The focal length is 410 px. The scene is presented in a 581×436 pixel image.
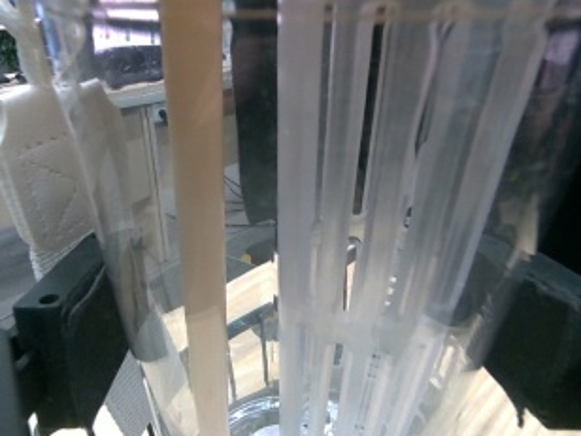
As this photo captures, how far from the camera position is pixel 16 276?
1.557m

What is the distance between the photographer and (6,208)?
4.160 ft

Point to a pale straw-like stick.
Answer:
(197,216)

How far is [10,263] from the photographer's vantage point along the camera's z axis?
5.370 feet

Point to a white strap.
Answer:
[44, 178]

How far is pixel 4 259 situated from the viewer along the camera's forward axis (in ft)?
5.464
